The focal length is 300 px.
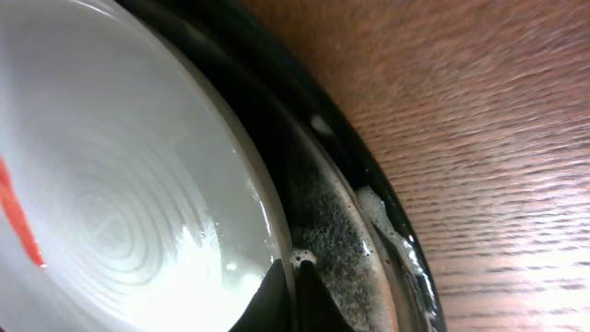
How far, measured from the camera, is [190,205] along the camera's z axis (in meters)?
0.12

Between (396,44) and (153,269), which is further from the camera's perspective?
(153,269)

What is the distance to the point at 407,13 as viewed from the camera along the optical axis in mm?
82

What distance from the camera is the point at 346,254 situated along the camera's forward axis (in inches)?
4.48

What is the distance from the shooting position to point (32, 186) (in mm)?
143

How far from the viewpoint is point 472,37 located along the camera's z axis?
0.08 meters

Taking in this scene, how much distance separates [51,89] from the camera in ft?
0.39

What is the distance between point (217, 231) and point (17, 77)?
10.4 centimetres

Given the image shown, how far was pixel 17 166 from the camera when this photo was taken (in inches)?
5.51

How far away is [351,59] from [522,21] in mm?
43

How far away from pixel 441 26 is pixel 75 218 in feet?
0.57

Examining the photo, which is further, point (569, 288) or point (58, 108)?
point (58, 108)

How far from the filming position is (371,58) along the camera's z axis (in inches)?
3.47

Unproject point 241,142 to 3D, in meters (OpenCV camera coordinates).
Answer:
(-0.018, -0.008, 0.109)

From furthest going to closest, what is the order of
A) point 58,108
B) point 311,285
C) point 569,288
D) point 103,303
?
point 103,303 → point 58,108 → point 569,288 → point 311,285

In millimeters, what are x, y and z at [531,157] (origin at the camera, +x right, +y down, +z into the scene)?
(69, -2, 86)

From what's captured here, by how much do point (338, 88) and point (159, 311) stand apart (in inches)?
5.32

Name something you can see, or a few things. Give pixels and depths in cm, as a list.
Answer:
- plate [121, 175]: 12.9 cm
